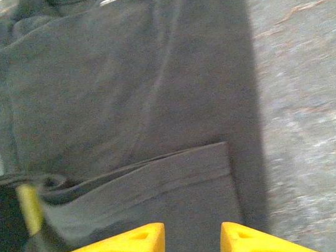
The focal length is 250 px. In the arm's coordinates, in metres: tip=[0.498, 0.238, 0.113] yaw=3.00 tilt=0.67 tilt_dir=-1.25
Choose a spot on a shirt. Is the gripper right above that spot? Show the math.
Shirt: at (103, 100)
Where the gripper would land: (233, 206)
Gap right in the image ≈ -0.118 m
Gap up in the image ≈ 0.091 m
Image right, in the arm's axes = (cos(yaw), sin(yaw)) = (cos(3.00), sin(3.00)) = (-0.990, 0.141)
Image up, in the arm's axes = (-sin(yaw), cos(yaw)) = (-0.141, -0.990)
Move = gap right × image right + gap up × image up = -0.118 × (-0.990, 0.141) + 0.091 × (-0.141, -0.990) = (0.104, -0.107) m
New position = tip + move = (0.498, 0.238) + (0.104, -0.107) = (0.602, 0.131) m
Distance to move = √(0.104² + (-0.107)²) = 0.149 m
Lined up (within 0.02 m)? 0.149 ≥ 0.02, so no
